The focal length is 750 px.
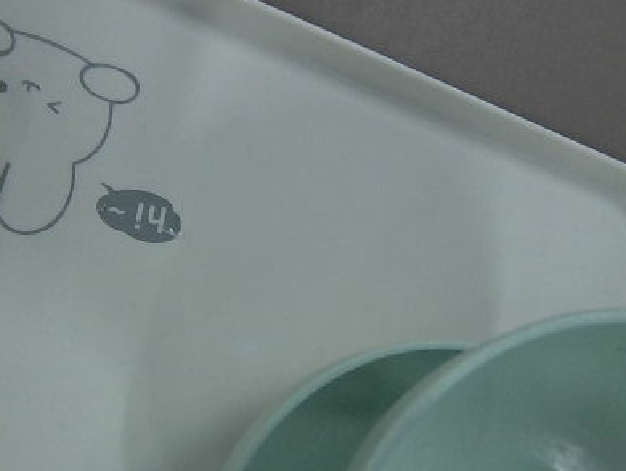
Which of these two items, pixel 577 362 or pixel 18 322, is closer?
pixel 577 362

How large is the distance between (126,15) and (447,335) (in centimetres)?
16.0

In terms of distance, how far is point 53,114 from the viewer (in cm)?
23.7

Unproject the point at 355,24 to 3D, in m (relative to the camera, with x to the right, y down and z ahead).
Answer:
(0.015, -0.076, 0.273)

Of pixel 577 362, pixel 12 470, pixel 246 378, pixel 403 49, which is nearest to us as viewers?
pixel 577 362

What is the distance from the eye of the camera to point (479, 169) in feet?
0.93

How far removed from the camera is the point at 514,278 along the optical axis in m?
0.29

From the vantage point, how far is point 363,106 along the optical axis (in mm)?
271

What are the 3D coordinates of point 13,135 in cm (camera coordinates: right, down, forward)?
(-9.5, -3.2, 23.3)

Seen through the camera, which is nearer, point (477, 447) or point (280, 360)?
point (477, 447)

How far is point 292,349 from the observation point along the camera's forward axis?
0.852ft

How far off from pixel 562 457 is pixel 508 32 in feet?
0.54

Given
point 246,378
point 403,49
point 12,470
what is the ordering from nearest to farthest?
point 12,470, point 246,378, point 403,49

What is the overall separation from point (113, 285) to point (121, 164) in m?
0.04

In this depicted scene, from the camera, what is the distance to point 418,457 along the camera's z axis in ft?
0.62

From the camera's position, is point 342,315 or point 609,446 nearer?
point 609,446

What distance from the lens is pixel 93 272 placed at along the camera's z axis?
239 mm

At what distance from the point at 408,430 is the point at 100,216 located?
0.400 ft

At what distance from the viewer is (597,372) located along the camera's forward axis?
192 millimetres

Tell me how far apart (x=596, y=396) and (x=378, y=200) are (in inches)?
4.13

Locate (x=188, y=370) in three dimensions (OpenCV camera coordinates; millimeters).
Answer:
(-42, 45, 248)

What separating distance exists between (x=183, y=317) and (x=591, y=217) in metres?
0.16

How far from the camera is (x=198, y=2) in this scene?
0.823 feet
